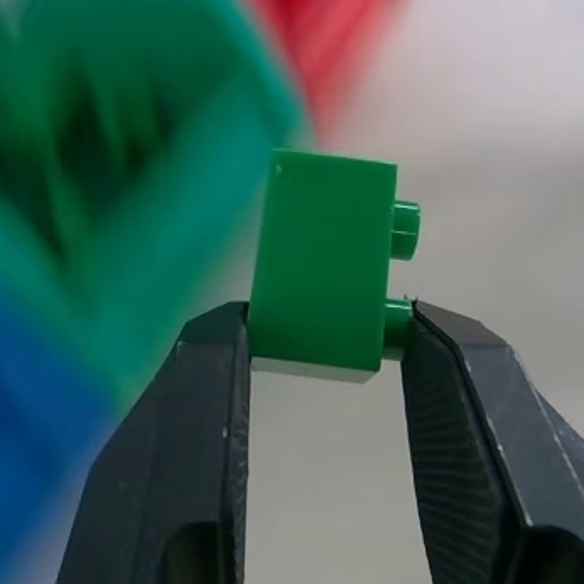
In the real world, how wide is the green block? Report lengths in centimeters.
2 centimeters
